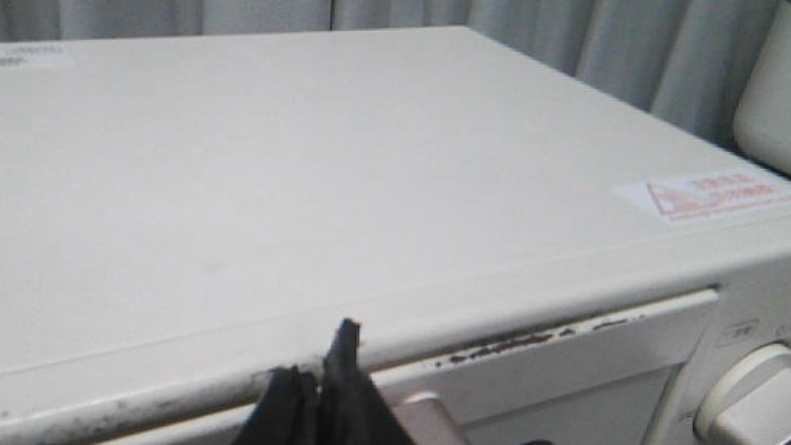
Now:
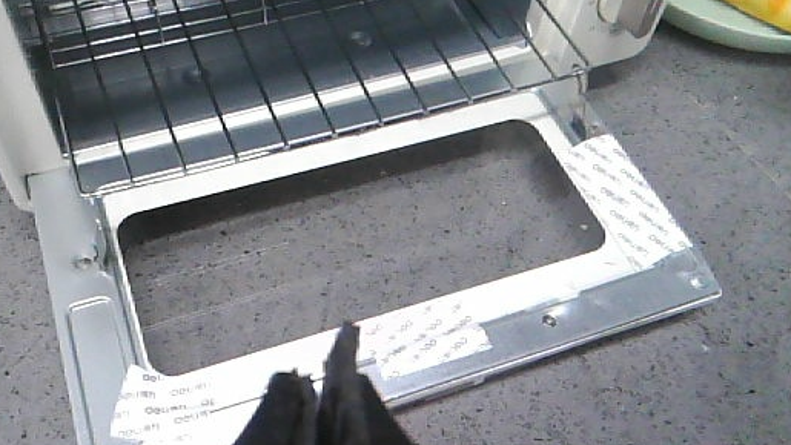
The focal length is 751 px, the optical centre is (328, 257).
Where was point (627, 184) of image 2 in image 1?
out of view
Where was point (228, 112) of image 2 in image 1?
out of view
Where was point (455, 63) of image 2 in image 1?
out of view
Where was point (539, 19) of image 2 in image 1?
out of view
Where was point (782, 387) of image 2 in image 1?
out of view
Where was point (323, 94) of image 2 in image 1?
out of view
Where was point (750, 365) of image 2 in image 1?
out of view
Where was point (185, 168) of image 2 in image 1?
out of view
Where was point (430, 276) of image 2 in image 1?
out of view
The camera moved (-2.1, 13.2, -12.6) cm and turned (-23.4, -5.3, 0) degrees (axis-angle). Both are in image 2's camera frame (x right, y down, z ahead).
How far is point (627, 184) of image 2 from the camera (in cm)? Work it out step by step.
Match in image 1: out of view, so can't triangulate
Depth by eye ≈ 36.9 cm
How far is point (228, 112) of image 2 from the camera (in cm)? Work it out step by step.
Match in image 1: out of view, so can't triangulate
Depth by eye ≈ 38.7 cm
